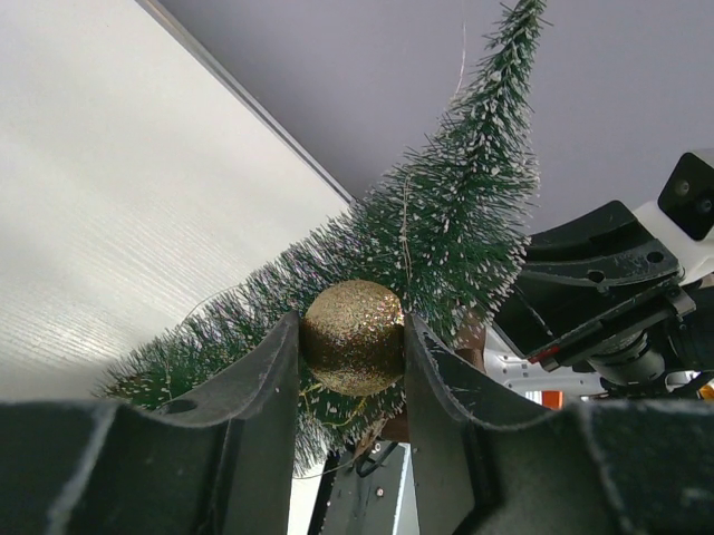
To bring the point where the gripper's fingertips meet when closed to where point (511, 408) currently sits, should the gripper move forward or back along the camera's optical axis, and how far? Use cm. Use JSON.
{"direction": "back", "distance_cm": 7.8}

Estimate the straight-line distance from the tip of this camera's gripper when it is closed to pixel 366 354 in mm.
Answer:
18

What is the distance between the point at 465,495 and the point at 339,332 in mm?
76

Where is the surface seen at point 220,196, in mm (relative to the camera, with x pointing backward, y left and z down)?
(-503, 162, -86)

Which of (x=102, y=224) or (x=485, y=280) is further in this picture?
(x=102, y=224)

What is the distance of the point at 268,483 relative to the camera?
0.082 m

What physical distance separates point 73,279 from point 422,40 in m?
0.467

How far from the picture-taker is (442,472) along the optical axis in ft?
0.251

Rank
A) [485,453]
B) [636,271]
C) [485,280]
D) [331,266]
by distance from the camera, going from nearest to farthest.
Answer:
1. [485,453]
2. [485,280]
3. [331,266]
4. [636,271]

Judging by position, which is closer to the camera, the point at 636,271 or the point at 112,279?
the point at 636,271

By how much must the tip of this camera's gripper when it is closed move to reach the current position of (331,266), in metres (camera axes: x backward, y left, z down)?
(-0.059, 0.012, -0.020)

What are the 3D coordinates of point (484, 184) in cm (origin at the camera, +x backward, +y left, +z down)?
(-16.9, -4.8, -3.4)

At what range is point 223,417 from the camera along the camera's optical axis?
64 millimetres

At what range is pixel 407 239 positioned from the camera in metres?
0.184

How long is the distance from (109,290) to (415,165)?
0.324 m

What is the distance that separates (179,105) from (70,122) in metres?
0.125

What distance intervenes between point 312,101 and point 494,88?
1.711 ft

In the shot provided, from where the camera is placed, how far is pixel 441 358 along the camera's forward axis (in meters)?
0.102

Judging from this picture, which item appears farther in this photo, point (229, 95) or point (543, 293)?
point (229, 95)

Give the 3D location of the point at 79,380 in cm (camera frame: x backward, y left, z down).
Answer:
(-34.7, 22.6, 8.8)

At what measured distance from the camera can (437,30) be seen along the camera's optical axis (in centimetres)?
52.6

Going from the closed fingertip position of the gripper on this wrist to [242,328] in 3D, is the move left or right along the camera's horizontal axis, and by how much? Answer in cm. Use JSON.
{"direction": "left", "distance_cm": 6.5}

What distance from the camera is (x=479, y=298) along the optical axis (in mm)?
186

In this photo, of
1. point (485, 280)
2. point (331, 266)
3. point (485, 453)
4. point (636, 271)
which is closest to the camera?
point (485, 453)

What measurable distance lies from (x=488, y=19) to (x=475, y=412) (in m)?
0.555

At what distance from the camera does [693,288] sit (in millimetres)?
286

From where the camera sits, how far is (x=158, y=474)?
4.6 cm
